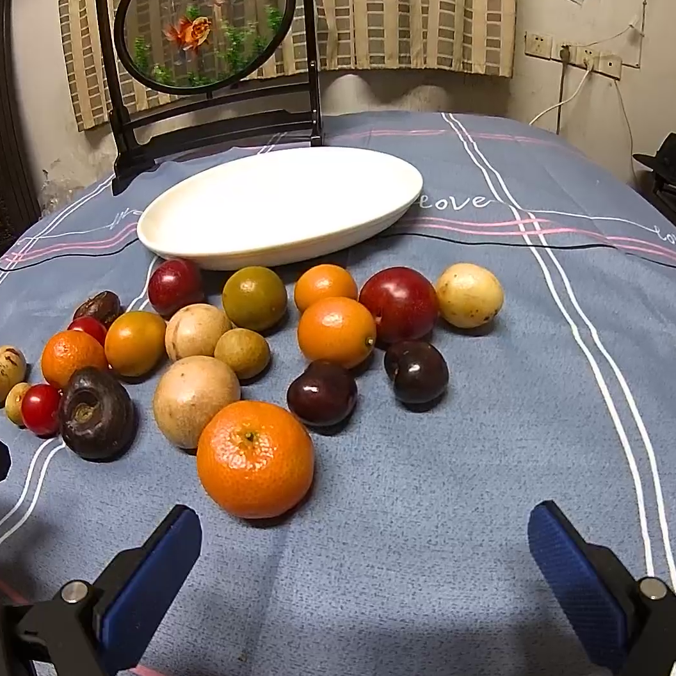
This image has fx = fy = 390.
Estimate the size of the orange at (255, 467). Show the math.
Actual size: about 4.4 cm
Endpoints: (255, 401), (255, 519)
Size in the image = 519 - 401 = 118 px
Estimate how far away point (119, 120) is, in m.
0.447
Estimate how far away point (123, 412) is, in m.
0.171
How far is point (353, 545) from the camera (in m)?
0.140
